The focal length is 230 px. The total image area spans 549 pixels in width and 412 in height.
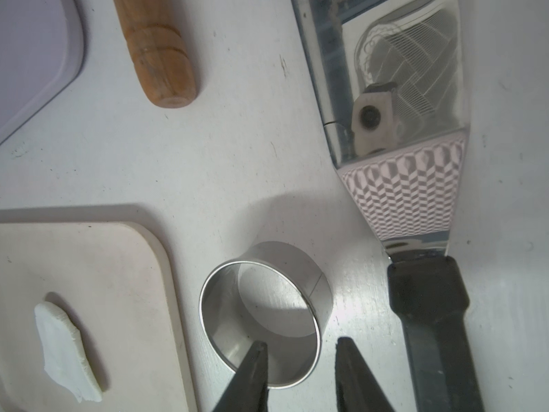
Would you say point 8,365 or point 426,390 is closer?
point 426,390

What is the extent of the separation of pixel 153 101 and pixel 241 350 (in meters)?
0.140

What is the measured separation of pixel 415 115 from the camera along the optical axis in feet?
0.306

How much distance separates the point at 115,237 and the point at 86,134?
7.6 cm

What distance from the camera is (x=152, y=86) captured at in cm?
12.1

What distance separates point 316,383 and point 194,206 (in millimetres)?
134

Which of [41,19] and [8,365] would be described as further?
[8,365]

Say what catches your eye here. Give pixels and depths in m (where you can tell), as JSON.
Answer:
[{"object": "spatula", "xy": [432, 321], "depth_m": 0.093}, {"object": "rolling pin", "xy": [162, 60], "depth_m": 0.119}, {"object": "beige tray", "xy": [140, 285], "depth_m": 0.189}, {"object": "ring cutter", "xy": [283, 262]}]

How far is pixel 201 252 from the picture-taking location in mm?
160

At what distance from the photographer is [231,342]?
136 mm

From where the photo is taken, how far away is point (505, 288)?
0.101m

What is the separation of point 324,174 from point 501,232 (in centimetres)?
8.0

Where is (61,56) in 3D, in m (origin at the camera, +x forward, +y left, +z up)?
(0.172, 0.152, 0.100)

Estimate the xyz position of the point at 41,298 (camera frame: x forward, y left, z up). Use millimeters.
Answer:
(250, 250, -93)

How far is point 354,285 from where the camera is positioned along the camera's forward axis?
12.6 cm

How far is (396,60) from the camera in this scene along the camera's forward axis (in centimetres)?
9.2

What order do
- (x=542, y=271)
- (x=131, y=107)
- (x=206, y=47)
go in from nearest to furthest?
(x=542, y=271)
(x=206, y=47)
(x=131, y=107)

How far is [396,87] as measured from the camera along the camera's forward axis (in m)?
0.094
